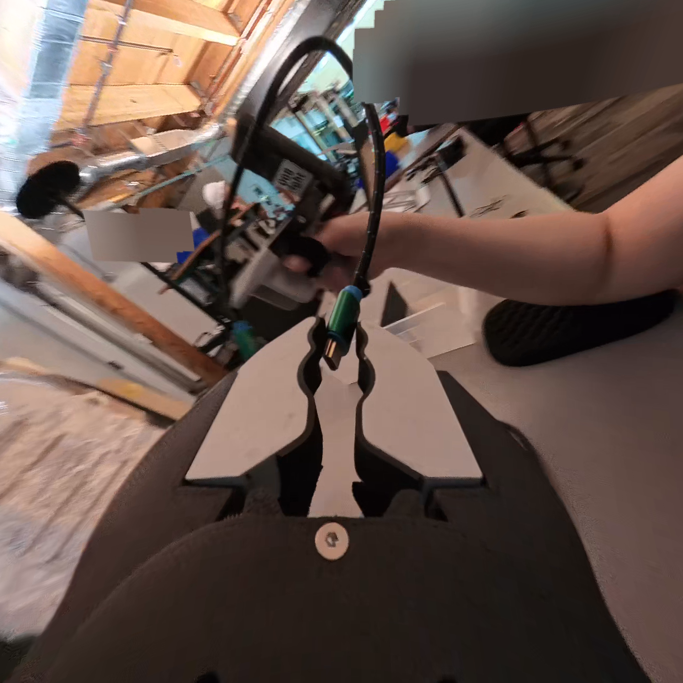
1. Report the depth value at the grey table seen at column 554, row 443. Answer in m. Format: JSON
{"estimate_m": 0.29}
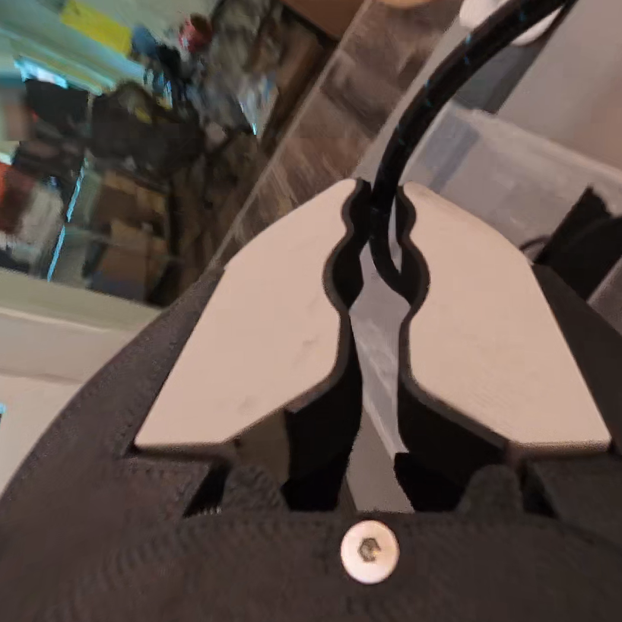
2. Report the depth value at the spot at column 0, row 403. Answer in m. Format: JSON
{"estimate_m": 3.07}
